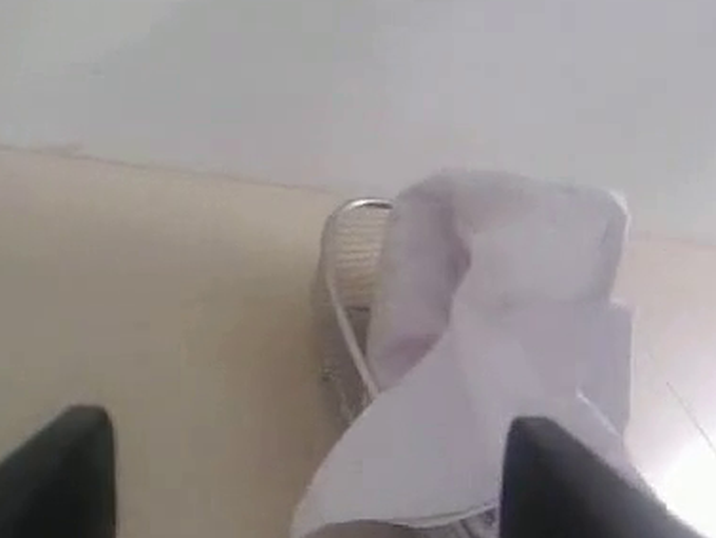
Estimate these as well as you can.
Input: Q: distance between the surface at [304, 211] and the basket at [352, 232] (meters)? Number only.
Output: 0.043
Input: Okay, how far behind the surface at [69, 27] does the basket at [352, 232] sit (meters)? Number only.
Output: 0.235
Input: From the camera, how far is the surface at [179, 251] (meters)? Number only.
Output: 0.558
Input: Not the pixel distance, the real one: how far is the surface at [646, 356] from the surface at [69, 27] (meters)? Number only.
Output: 0.635
